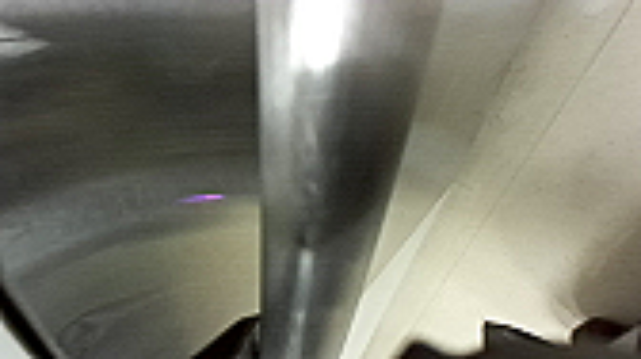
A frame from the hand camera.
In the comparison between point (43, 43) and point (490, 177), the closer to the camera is point (43, 43).
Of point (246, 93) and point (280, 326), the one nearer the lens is point (280, 326).
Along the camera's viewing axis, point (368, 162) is nine centimetres out.
